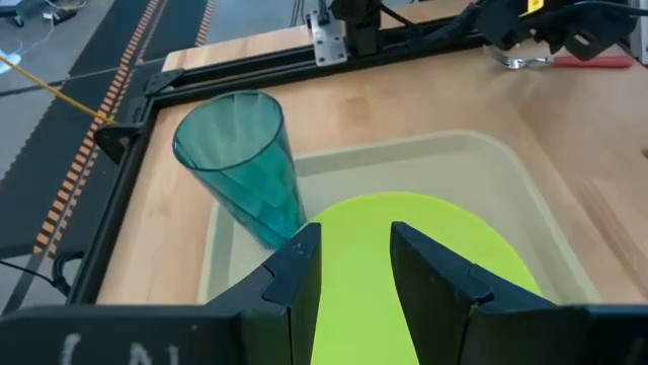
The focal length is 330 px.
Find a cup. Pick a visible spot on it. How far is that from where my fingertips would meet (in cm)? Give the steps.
Where the fingertips would meet: pixel (357, 243), depth ≈ 11.0 cm
Cup: pixel (244, 168), depth ≈ 24.2 cm
Ahead = object depth - fingertip depth = 24.2 - 11.0 = 13.2 cm
Right of the fingertips ≈ -7.1 cm
Down from the fingertips ≈ -3.2 cm
Distance = √(ahead² + right² + down²) = √(13.2² + (-7.1)² + (-3.2)²) = 15.3 cm
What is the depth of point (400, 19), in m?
0.526
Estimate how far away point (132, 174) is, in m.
0.460
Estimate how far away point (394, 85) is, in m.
0.495
